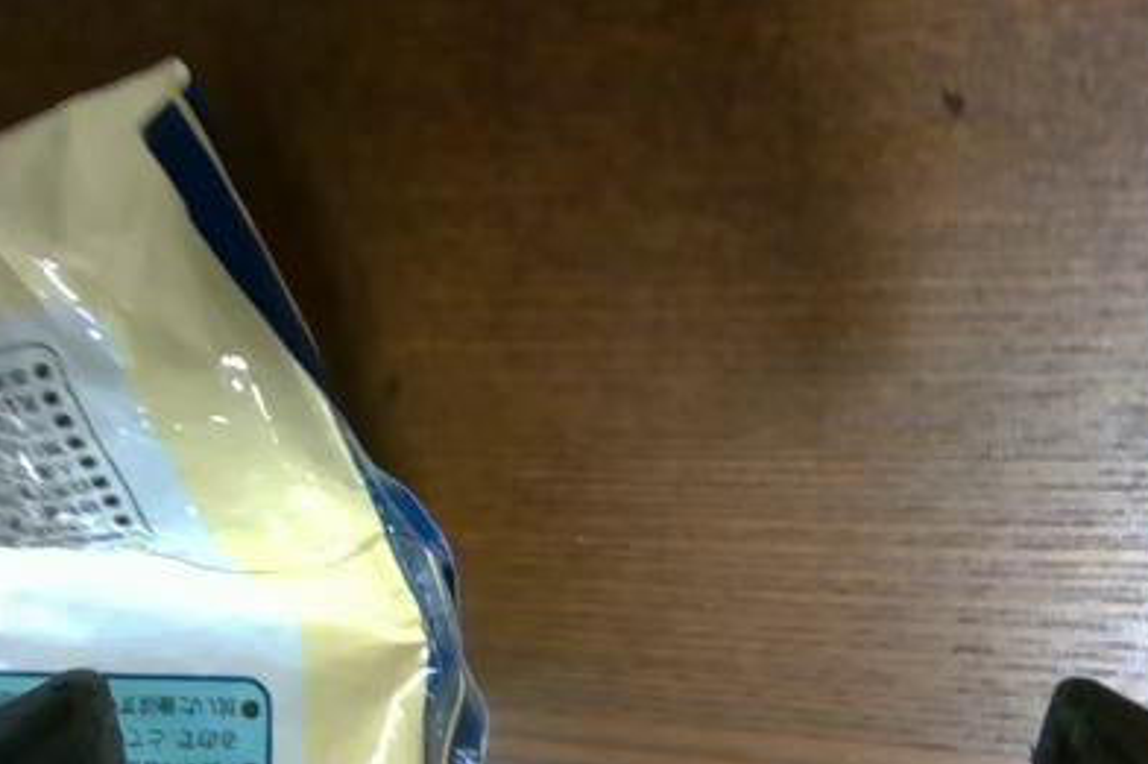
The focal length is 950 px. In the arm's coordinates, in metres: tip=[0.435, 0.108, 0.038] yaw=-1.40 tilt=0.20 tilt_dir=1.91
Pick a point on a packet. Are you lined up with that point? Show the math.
Packet: pixel (13, 472)
Where the gripper would land: (635, 491)
Error right in the image ~ -0.069 m
Error up in the image ~ 0.014 m
Image right, in the arm's axes = (cos(yaw), sin(yaw)) = (cos(-1.40), sin(-1.40)) = (0.170, -0.985)
Image up, in the arm's axes = (-sin(yaw), cos(yaw)) = (0.985, 0.170)
Move = error right * image right + error up * image up = -0.069 * (0.170, -0.985) + 0.014 * (0.985, 0.170) = (0.002, 0.070) m
Goal = tip + move = (0.435, 0.108) + (0.002, 0.070) = (0.437, 0.178) m
Length of the move = sqrt(0.002**2 + 0.070**2) = 0.070 m
Lined up (within 0.02 m)? 0.070 >= 0.02, so no
